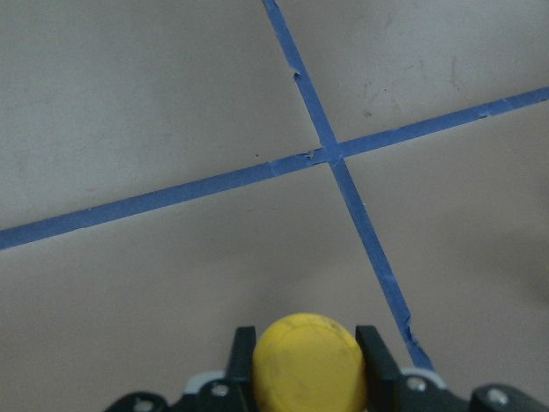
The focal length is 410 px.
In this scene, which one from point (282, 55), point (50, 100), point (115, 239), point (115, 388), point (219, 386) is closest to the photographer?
point (219, 386)

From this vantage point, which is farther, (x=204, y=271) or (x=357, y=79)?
(x=357, y=79)

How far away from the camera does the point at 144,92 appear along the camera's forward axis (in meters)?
0.247

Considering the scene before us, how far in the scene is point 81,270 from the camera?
0.686 feet

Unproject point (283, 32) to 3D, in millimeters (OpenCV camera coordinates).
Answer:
(6, -117, 275)

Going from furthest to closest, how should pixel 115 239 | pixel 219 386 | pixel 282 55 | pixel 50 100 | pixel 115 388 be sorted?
pixel 282 55
pixel 50 100
pixel 115 239
pixel 115 388
pixel 219 386

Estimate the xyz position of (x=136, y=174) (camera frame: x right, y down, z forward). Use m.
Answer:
(-0.077, -0.018, 0.230)

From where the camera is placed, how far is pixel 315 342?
13.4cm

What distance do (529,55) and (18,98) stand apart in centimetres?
34.4

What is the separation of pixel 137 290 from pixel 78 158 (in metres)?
0.082

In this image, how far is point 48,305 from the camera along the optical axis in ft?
0.662

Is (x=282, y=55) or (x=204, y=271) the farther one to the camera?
(x=282, y=55)

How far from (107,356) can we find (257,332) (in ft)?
0.241

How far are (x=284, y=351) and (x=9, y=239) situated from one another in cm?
16.2

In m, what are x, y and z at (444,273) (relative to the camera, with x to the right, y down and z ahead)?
(0.098, 0.039, 0.235)

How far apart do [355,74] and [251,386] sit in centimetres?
21.3

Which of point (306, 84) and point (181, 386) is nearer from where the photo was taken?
point (181, 386)

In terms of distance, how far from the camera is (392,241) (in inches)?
9.35

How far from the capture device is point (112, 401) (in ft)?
0.630

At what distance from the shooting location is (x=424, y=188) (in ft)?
0.825

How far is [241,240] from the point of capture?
22.6cm

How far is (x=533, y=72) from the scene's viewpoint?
295 millimetres

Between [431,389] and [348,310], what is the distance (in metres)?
0.111
